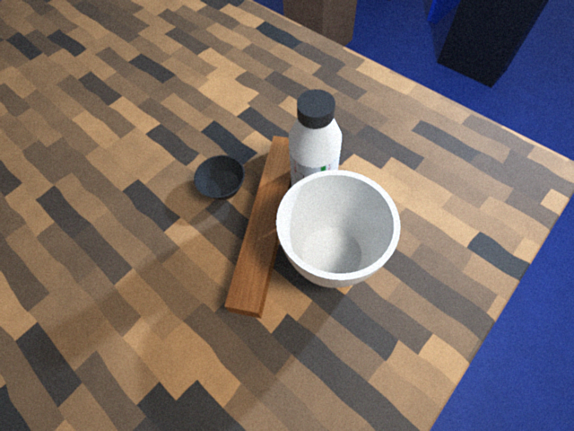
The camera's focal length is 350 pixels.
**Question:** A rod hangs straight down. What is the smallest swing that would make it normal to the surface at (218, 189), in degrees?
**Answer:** ~0°.

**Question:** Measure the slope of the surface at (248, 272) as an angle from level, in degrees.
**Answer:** ~0°.

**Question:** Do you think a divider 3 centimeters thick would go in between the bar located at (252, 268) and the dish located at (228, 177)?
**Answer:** No.

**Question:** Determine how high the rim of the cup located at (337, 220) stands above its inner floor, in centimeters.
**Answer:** ~7 centimeters.

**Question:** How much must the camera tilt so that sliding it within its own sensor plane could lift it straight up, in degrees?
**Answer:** ~62°.

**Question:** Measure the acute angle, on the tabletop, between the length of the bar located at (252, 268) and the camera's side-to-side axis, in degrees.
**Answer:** ~78°.

